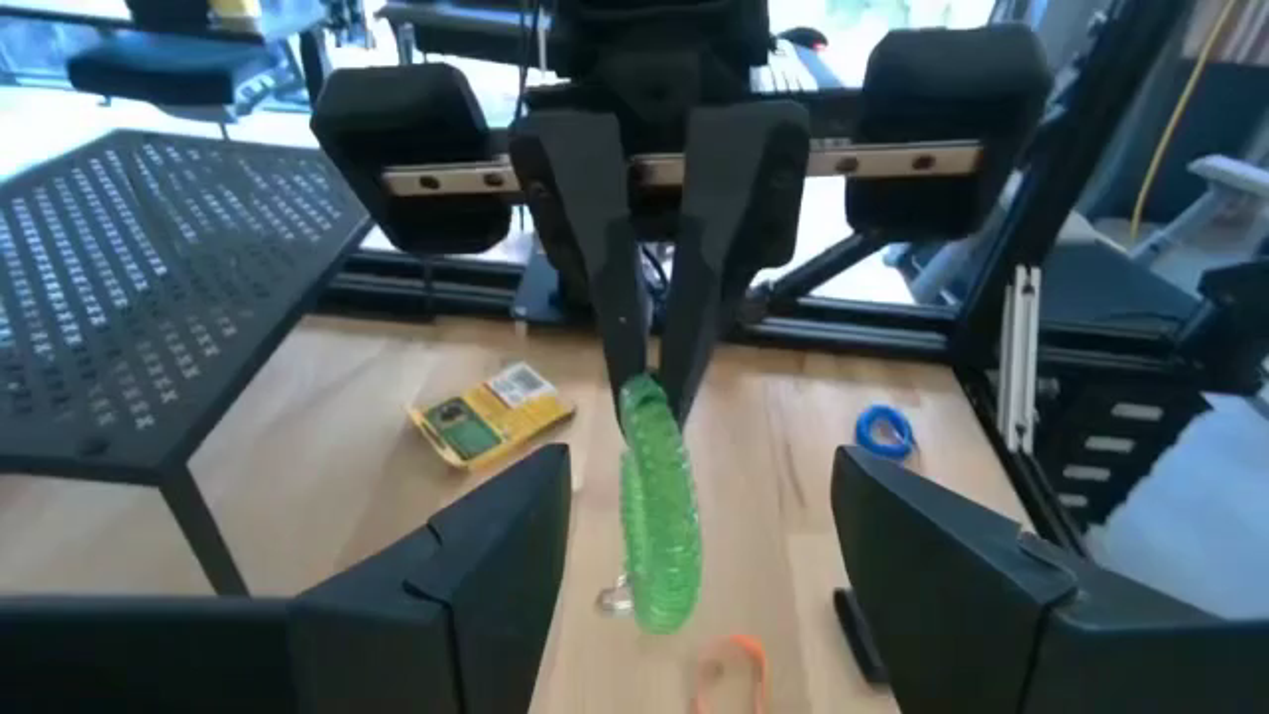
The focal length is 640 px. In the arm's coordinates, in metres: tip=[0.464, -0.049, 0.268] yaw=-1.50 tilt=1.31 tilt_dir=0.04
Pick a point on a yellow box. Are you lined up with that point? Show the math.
Yellow box: pixel (488, 415)
Going straight down, the gripper lands at: (684, 543)
Gap right in the image ≈ -0.102 m
Gap up in the image ≈ 0.296 m
Image right, in the arm's axes = (cos(yaw), sin(yaw)) = (cos(-1.50), sin(-1.50)) = (0.071, -0.997)
Image up, in the arm's axes = (-sin(yaw), cos(yaw)) = (0.997, 0.071)
Move = gap right × image right + gap up × image up = -0.102 × (0.071, -0.997) + 0.296 × (0.997, 0.071) = (0.288, 0.123) m
New position = tip + move = (0.464, -0.049) + (0.288, 0.123) = (0.752, 0.074) m
Distance to move = √(0.288² + 0.123²) = 0.313 m
Lined up (within 0.02 m)? 0.313 ≥ 0.02, so no
